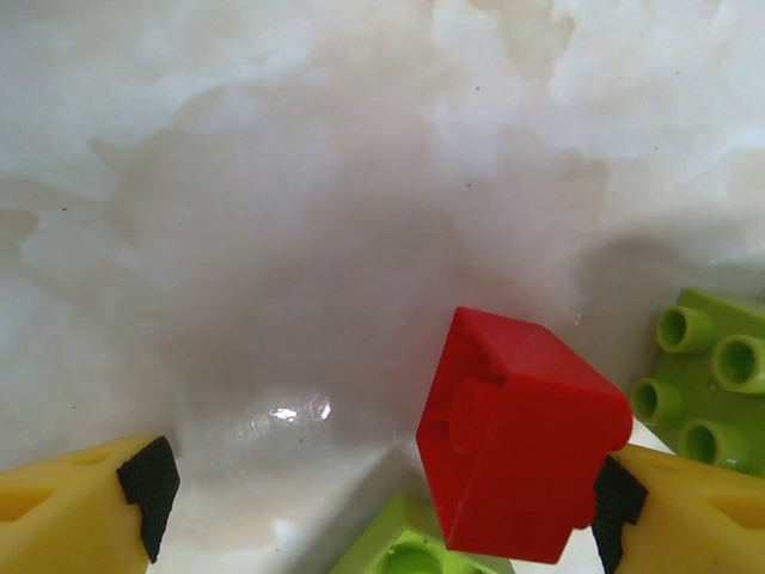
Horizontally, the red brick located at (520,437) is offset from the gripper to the right.
